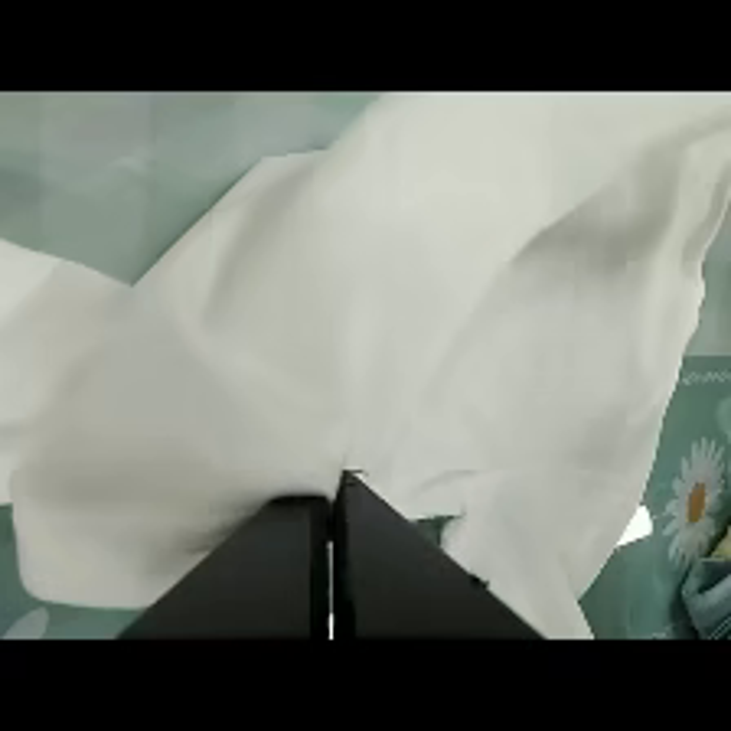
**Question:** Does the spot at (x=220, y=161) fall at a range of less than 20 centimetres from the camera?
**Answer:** No

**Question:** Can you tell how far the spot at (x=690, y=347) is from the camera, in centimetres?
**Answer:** 64.6 centimetres

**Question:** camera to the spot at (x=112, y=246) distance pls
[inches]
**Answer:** 11.4 inches

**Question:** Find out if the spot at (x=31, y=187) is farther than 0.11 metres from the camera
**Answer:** Yes

